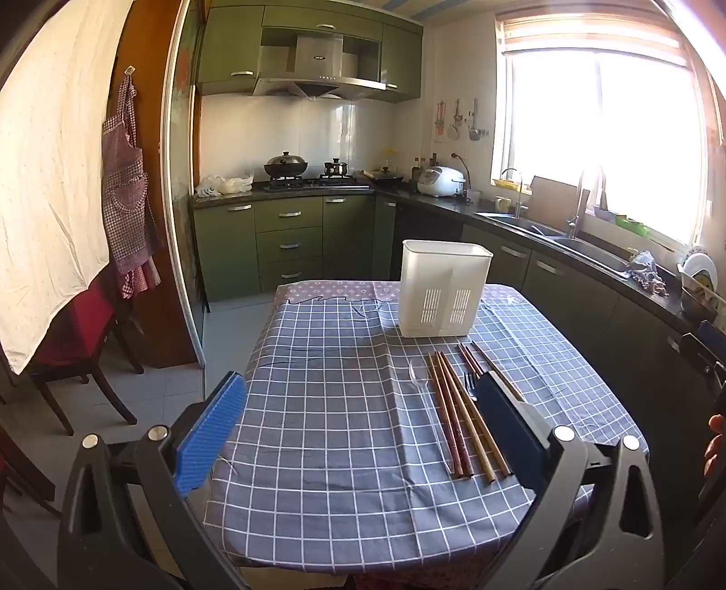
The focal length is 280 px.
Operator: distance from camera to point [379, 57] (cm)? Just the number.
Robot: 158
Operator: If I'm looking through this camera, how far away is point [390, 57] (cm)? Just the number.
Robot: 160
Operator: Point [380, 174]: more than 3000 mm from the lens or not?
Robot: No
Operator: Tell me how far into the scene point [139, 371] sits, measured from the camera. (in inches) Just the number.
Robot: 46
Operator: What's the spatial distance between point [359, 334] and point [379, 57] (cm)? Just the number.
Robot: 223
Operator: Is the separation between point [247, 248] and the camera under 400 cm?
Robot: Yes
